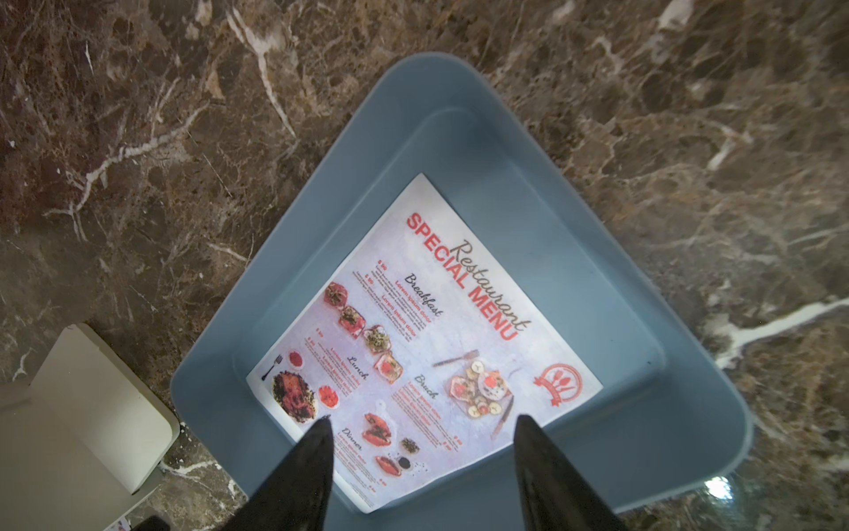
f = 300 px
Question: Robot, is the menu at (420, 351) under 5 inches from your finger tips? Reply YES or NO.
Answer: YES

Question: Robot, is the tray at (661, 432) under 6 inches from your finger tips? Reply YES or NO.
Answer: YES

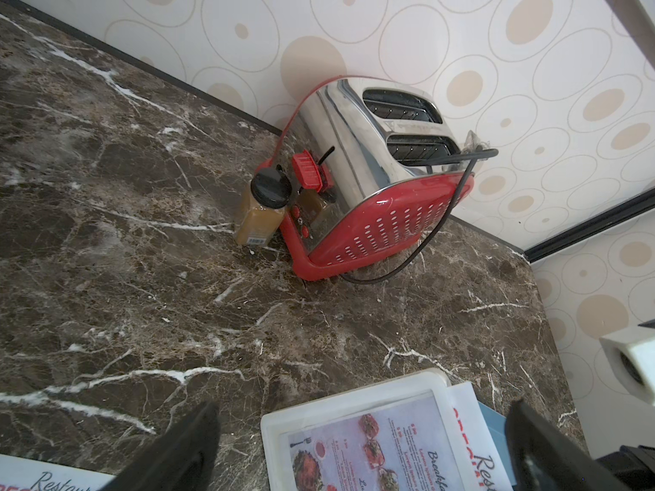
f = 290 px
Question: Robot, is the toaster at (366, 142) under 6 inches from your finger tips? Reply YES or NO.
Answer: NO

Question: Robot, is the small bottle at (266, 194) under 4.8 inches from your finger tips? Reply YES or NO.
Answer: NO

